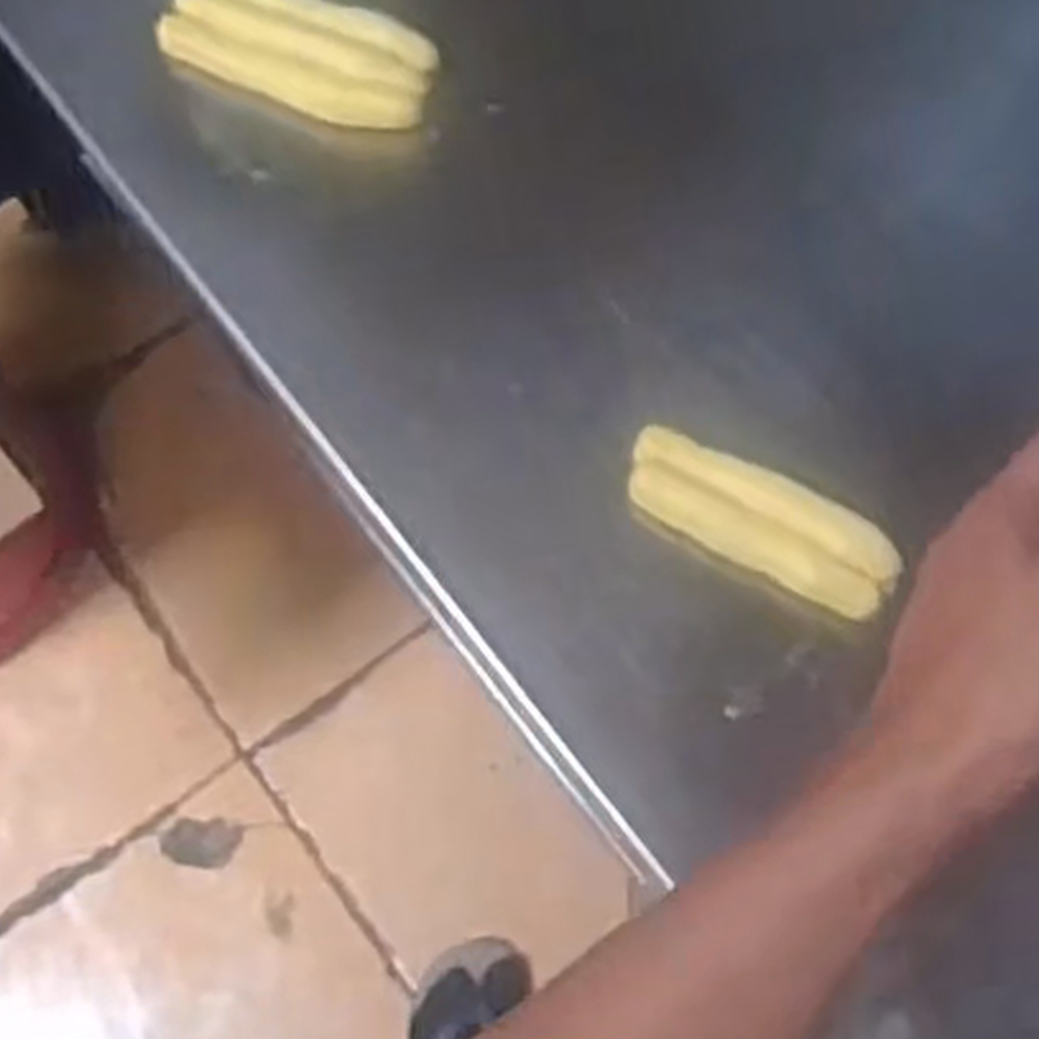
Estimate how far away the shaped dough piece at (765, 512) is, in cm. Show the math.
Edges: (631, 453), (895, 587)
True size ≈ 11.1 cm
Size in pixels = √((895 − 631)² + (587 − 453)²) = 296 px
Focal length ≈ 1470 px
Depth = focal length × true size ÷ size in pixels = 1470 × 11.1 ÷ 296 = 55.1 cm
